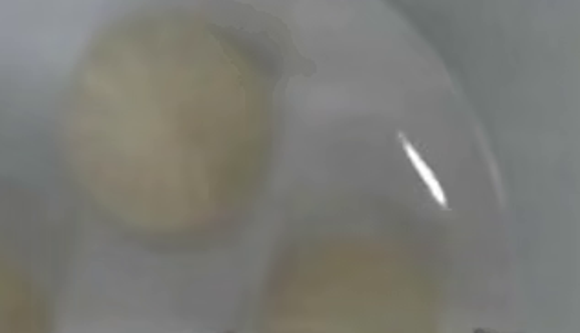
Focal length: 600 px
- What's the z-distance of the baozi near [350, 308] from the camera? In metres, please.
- 0.262 metres.
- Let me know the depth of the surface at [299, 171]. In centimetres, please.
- 26.1 centimetres.
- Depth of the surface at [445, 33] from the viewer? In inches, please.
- 11.1 inches.
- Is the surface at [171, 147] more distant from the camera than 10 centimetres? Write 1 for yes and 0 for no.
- 1
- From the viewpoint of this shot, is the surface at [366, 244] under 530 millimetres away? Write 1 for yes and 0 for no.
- 1
